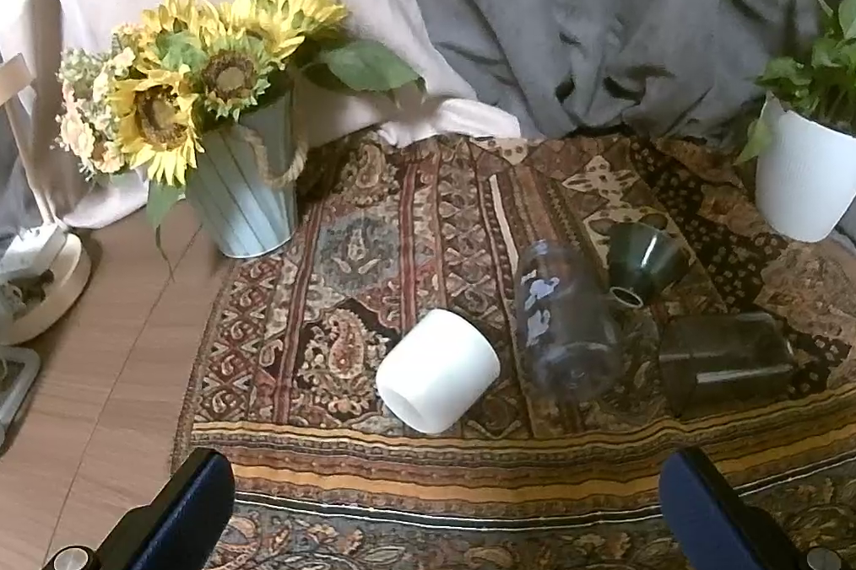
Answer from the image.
[request] Looking from the camera, should the label 'the dark green cup at pixel (647, 253) is on the left of the white cup at pixel (438, 371)' be rejected?
A. no
B. yes
[reply] B. yes
[request] If something were placed exactly halfway between the dark green cup at pixel (647, 253) and the white cup at pixel (438, 371), would it appear to the left of the dark green cup at pixel (647, 253)?
A. yes
B. no
[reply] A. yes
[request] To get rid of the part of the white plant pot at pixel (812, 180) with a single half-width crop, which side should I cut away, right or left?
A. left
B. right
[reply] B. right
